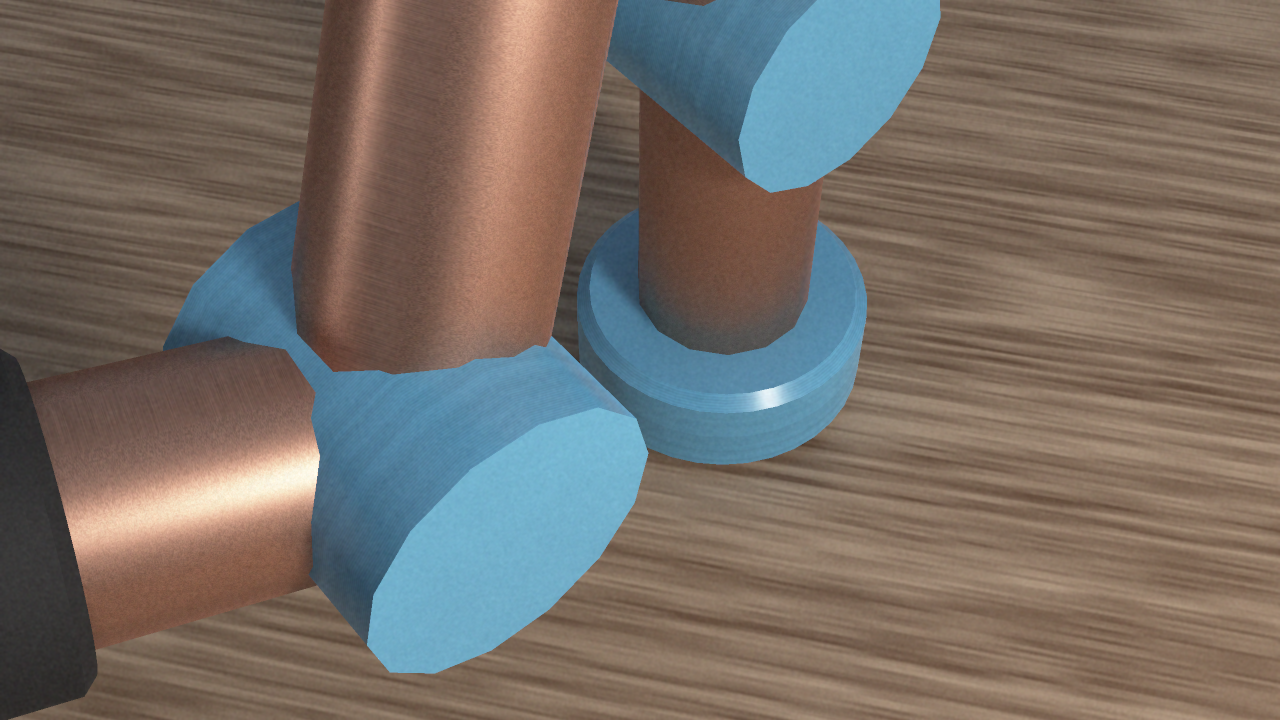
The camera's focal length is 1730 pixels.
Query: If I'm looking through this camera, how far away is the spot at (426,342)? (Unit: centimeters) Round it.
Result: 32 cm
Query: What distance separates the spot at (18,539) from the camera? (Unit: centimeters) Round it.
Result: 29 cm
Query: How far is the spot at (18,539) away from the spot at (710,293)? (Unit: centimeters) Round it.
Result: 24 cm
Query: Is the spot at (986,46) more distant from the camera than 30 cm?
Result: yep
